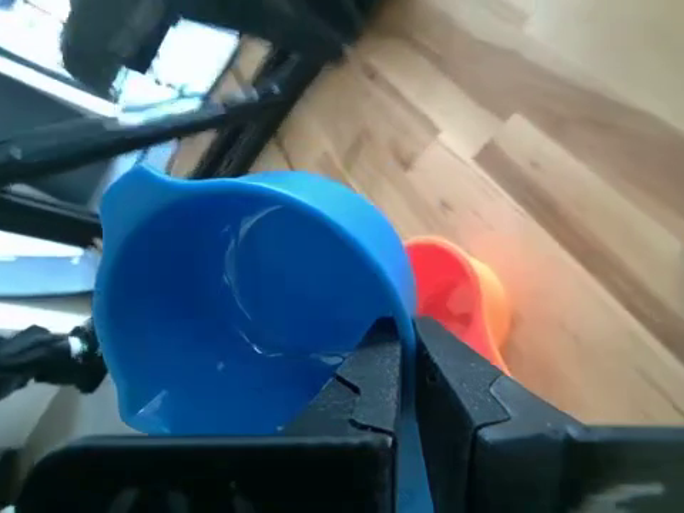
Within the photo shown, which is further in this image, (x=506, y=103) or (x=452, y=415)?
(x=506, y=103)

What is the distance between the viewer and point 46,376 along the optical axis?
63.8cm

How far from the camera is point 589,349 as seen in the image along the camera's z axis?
25.4 centimetres

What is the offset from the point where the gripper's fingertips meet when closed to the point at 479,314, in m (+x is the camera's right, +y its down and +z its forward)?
(0.059, 0.012, 0.137)

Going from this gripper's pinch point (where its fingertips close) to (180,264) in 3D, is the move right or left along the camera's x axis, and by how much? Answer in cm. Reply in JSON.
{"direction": "left", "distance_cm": 5.9}

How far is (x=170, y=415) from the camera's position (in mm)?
122

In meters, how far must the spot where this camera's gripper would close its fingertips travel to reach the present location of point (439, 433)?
0.035

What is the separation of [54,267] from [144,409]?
11.222 feet

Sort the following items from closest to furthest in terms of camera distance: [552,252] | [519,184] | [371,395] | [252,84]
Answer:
[371,395] → [552,252] → [519,184] → [252,84]

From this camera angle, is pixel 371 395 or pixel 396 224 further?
pixel 396 224

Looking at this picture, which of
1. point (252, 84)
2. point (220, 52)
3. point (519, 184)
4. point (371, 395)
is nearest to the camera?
point (371, 395)

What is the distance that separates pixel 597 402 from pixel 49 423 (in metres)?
3.754

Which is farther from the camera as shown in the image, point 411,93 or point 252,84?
point 252,84

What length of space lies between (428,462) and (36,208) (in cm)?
49.6

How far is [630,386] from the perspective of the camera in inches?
9.32

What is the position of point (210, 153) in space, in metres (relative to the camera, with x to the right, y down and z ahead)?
(-0.157, -0.124, 0.559)

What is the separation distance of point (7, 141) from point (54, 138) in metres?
0.043

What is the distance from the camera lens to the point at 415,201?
0.361m

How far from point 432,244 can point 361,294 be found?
0.485 ft

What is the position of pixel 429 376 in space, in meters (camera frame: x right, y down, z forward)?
(0.015, 0.021, 0.080)

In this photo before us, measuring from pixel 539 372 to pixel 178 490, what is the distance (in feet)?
0.895

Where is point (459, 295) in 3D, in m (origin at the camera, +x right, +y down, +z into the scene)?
(0.073, 0.024, 0.283)

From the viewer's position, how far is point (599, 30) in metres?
0.289

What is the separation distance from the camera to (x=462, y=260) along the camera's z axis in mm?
258

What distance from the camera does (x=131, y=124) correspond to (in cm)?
45.6

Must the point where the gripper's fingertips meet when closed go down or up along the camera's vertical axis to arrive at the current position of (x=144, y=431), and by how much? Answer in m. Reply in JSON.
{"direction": "down", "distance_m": 0.024}

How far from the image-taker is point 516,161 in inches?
12.16
